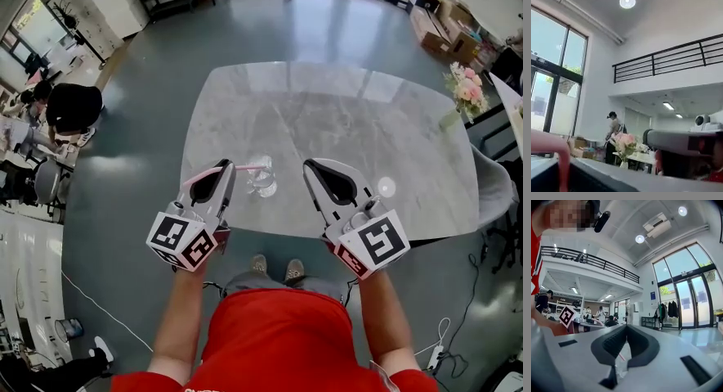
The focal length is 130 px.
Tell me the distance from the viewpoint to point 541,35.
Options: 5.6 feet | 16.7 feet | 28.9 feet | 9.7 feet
9.7 feet

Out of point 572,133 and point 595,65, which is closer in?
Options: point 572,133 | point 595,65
point 572,133

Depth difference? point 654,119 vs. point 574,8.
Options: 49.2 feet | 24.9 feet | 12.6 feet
12.6 feet

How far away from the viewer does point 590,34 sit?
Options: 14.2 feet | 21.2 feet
14.2 feet

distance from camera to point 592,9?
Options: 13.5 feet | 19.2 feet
13.5 feet

